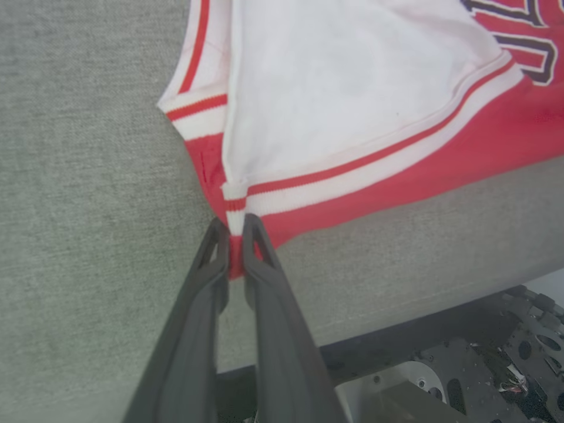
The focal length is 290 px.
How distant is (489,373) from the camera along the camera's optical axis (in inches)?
19.38

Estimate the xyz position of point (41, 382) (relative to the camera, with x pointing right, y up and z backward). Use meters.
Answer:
(-0.099, -0.071, -0.107)

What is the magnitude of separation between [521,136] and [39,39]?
0.24 meters

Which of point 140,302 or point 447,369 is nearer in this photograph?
point 140,302

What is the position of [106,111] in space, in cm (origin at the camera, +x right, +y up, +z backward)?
(-6.9, 4.0, -10.6)

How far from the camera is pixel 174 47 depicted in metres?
0.11

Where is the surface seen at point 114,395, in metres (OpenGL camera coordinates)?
(-0.072, -0.081, -0.119)

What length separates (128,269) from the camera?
113 mm

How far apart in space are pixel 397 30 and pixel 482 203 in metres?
0.10

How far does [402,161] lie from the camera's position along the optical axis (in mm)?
144

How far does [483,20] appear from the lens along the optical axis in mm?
154

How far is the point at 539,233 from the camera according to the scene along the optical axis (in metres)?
0.18

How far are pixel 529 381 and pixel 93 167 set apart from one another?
0.68m

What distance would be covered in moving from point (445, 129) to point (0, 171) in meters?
0.20

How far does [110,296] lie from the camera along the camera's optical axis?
0.367 feet

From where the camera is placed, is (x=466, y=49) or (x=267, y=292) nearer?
(x=267, y=292)

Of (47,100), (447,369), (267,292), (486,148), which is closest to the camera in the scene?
(267,292)

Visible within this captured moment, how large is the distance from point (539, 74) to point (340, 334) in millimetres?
184

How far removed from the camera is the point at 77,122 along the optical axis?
0.10 m

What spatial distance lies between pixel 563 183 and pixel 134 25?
251 millimetres

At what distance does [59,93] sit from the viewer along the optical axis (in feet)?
0.33

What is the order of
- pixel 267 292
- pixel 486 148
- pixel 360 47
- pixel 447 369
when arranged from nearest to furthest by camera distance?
pixel 267 292 → pixel 360 47 → pixel 486 148 → pixel 447 369
